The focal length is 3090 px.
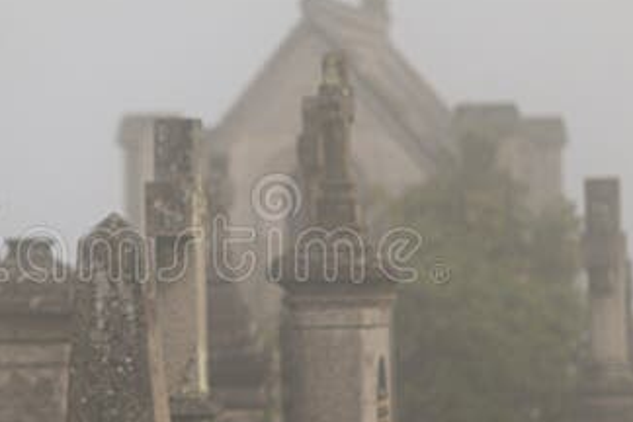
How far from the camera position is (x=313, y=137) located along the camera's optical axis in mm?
23456

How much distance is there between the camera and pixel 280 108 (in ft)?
199

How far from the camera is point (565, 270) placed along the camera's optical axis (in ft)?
146

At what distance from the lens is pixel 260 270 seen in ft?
154

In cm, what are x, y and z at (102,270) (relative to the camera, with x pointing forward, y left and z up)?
(1651, 114, -32)

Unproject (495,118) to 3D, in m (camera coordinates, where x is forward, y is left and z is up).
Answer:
(59.36, -3.42, 1.78)

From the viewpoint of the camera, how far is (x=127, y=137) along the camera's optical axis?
64516 millimetres

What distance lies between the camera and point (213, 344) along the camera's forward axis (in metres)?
22.8

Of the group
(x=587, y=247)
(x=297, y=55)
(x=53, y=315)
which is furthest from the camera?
(x=297, y=55)

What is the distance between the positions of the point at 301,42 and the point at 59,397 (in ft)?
136

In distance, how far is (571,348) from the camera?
38146 millimetres

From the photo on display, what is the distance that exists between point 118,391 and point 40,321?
10.0 ft

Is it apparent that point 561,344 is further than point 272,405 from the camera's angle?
Yes

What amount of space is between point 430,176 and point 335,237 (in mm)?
32240

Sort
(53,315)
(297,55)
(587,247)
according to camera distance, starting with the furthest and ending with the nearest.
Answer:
(297,55)
(587,247)
(53,315)

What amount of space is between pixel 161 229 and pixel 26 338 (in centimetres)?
111

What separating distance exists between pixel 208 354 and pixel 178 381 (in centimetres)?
259

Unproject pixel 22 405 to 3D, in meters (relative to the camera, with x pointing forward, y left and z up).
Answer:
(19.64, 1.88, -1.24)

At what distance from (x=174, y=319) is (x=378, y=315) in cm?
222

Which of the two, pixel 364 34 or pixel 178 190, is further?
pixel 364 34

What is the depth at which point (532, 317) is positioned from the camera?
38248 millimetres

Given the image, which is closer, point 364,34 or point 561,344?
point 561,344

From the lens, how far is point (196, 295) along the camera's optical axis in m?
20.0
